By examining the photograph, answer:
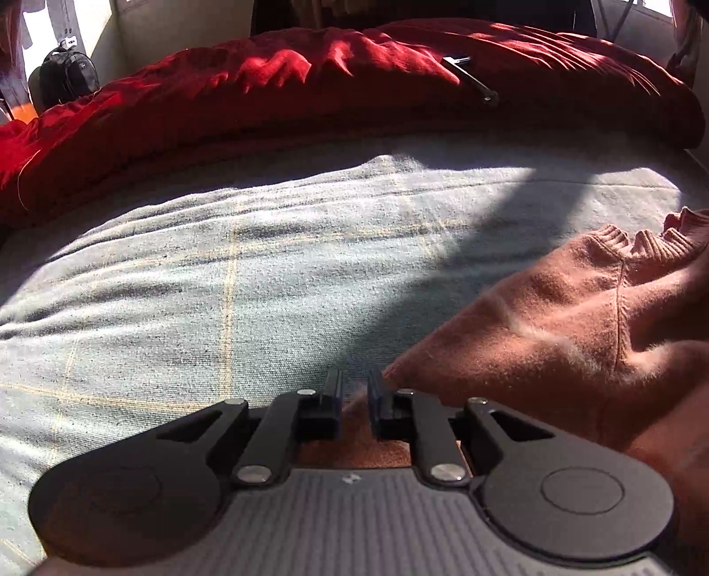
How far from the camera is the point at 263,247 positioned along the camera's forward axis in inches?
10.70

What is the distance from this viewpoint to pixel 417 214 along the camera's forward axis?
28.3 cm

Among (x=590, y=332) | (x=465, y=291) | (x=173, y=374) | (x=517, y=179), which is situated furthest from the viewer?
(x=517, y=179)

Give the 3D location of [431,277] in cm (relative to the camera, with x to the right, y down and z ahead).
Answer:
(5.8, -1.6, 23.5)

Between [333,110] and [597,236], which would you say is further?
[333,110]

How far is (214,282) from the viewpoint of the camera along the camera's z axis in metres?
0.247

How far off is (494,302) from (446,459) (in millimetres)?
162

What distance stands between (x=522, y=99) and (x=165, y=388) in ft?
1.874

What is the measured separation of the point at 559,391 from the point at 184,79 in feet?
1.997

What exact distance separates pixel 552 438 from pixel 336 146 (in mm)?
395

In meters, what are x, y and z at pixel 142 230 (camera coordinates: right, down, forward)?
(-0.233, -0.077, 0.310)

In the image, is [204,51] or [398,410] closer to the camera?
[398,410]

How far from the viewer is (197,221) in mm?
305

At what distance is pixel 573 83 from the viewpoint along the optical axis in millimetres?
365

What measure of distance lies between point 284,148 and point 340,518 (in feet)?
1.380

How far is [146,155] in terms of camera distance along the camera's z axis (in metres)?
0.390

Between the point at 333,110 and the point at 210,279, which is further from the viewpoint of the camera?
the point at 333,110

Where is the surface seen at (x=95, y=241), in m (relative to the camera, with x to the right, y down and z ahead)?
(-0.314, -0.070, 0.312)

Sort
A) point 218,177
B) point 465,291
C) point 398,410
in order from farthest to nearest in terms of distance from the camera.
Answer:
point 218,177
point 465,291
point 398,410

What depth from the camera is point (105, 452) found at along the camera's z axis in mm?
55

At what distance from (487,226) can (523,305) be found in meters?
0.094

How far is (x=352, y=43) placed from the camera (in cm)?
41.2

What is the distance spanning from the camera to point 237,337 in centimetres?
21.3
